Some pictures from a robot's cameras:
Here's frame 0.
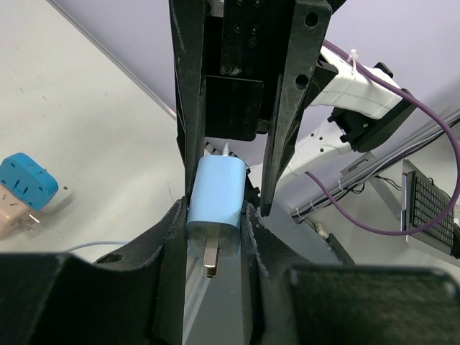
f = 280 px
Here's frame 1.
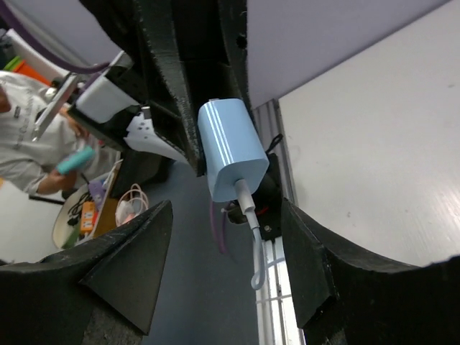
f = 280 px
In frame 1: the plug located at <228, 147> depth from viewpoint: 139 mm
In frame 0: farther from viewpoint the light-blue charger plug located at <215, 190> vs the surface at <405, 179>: the surface at <405, 179>
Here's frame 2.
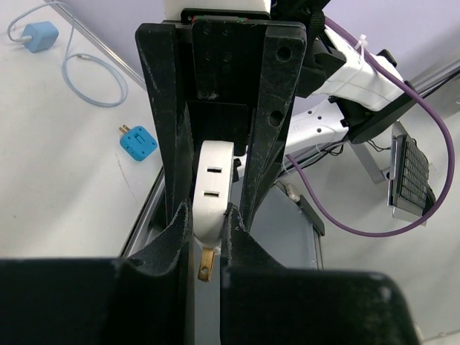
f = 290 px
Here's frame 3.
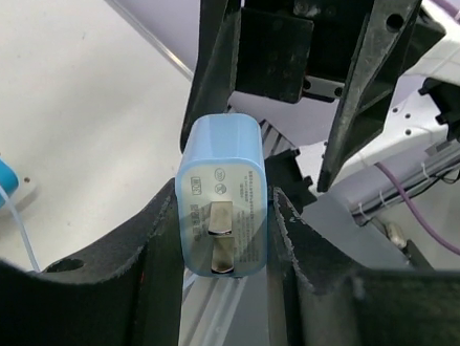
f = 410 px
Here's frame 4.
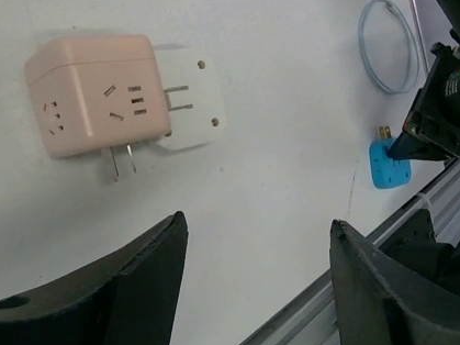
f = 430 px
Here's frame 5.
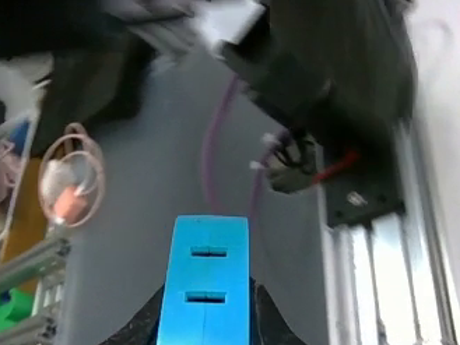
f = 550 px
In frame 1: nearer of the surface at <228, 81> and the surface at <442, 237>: the surface at <228, 81>
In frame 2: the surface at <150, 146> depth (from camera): 555 mm
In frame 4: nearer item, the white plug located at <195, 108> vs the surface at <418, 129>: the white plug located at <195, 108>
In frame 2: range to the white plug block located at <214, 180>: 148 mm
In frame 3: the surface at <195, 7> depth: 783 mm
